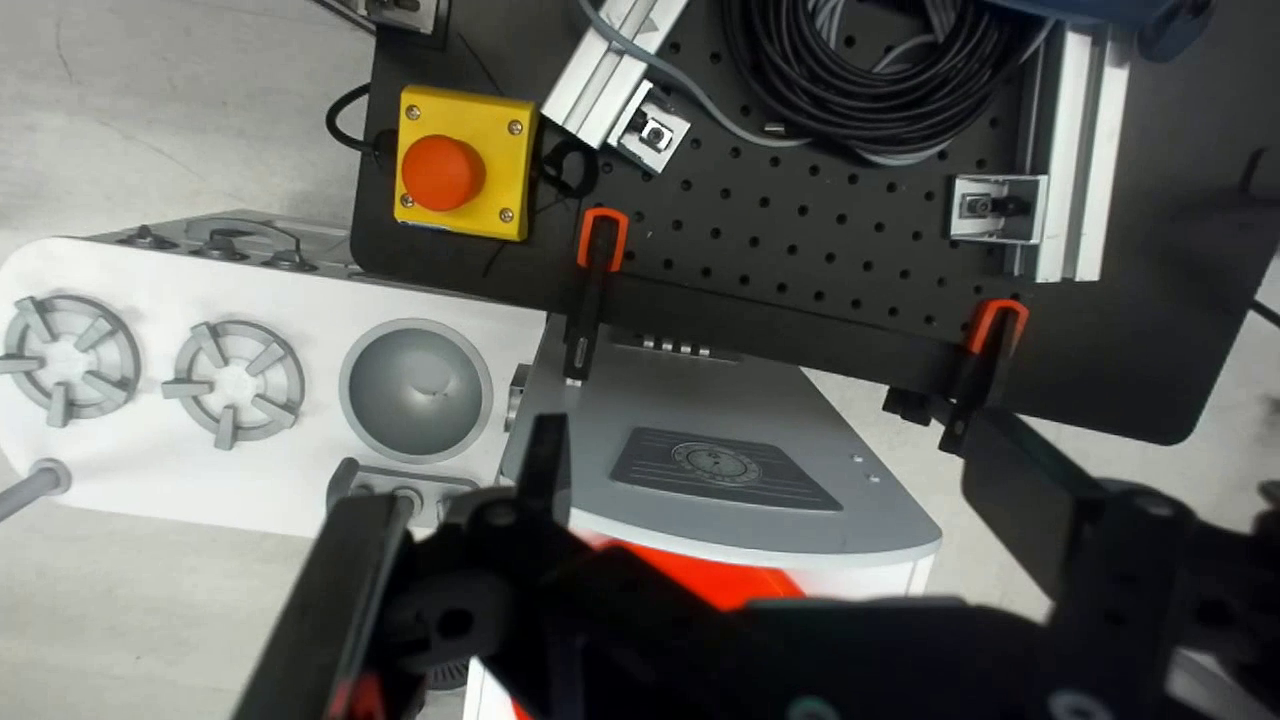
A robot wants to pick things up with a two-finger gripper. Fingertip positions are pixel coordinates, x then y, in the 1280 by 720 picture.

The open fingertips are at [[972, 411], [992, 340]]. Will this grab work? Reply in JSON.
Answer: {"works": false, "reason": "finger_hits_object"}

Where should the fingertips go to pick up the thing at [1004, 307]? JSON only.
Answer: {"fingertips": [[935, 335], [1029, 372]]}

